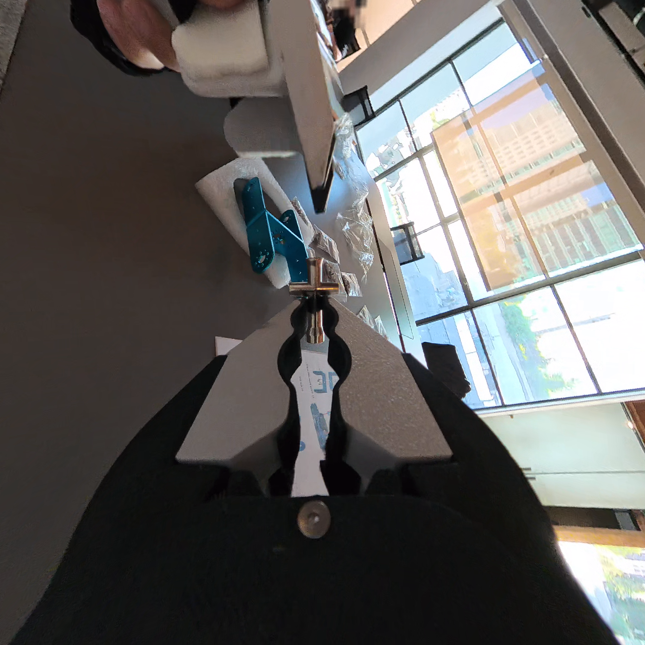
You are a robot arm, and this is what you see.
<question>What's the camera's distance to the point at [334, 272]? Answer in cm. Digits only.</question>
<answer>40.0</answer>
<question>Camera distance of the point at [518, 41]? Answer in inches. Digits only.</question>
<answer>137.1</answer>
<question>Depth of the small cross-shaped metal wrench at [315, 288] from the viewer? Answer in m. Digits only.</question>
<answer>0.145</answer>
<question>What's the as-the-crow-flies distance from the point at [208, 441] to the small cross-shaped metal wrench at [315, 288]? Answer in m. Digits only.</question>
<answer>0.094</answer>
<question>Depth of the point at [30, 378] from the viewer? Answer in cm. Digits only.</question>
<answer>11.9</answer>
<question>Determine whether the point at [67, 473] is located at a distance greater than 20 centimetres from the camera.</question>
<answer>No.</answer>
